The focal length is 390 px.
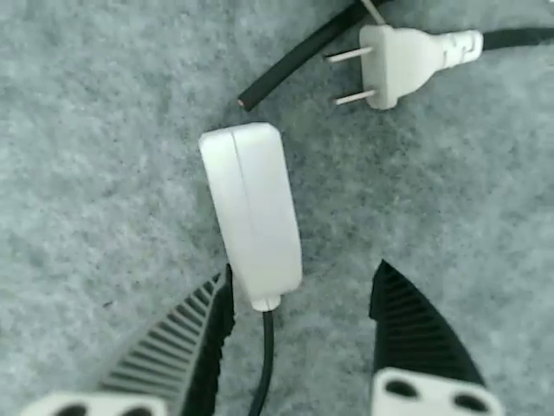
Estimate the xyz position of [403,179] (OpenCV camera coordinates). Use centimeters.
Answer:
(4.4, -0.8, 12.9)

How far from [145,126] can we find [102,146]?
15 mm

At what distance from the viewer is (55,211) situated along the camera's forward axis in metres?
0.13

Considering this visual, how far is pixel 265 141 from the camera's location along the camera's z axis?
0.334 ft

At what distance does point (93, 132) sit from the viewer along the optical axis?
0.12 m

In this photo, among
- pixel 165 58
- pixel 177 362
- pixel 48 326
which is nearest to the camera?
pixel 177 362

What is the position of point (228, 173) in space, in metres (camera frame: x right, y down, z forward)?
(-0.011, -0.008, 0.103)

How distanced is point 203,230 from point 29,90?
0.07m

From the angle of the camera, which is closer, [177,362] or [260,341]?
[177,362]

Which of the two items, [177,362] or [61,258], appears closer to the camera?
[177,362]

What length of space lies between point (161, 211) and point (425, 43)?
0.09m

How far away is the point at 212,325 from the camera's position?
9.9 centimetres

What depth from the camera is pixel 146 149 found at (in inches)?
4.76

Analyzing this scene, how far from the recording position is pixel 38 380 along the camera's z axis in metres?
0.15

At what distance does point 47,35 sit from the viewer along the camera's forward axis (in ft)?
0.36

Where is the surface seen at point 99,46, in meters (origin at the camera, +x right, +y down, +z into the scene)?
(-0.048, -0.045, 0.111)

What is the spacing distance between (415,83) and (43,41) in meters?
0.10

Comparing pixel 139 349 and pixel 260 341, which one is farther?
pixel 260 341

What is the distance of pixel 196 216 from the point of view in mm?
128

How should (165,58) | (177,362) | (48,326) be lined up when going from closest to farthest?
(177,362)
(165,58)
(48,326)

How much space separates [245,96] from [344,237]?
58 millimetres

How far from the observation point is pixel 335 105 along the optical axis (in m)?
0.12

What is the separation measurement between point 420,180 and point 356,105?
3.3 centimetres
